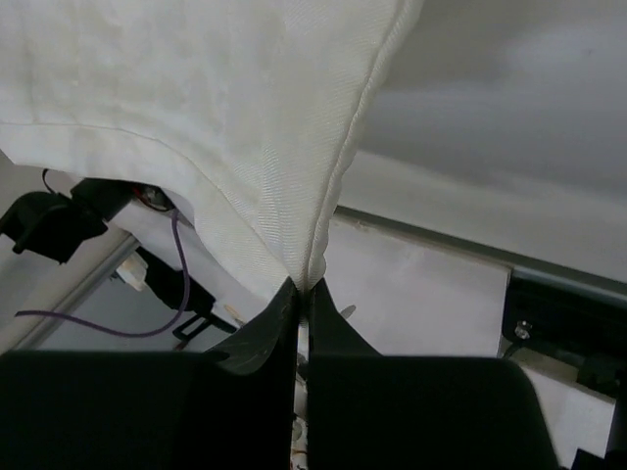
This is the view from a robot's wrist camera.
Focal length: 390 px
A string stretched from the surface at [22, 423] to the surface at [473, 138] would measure 19.8 centimetres.
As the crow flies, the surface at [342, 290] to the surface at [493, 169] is 25.0 centimetres.
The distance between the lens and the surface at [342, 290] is 42.1 centimetres.
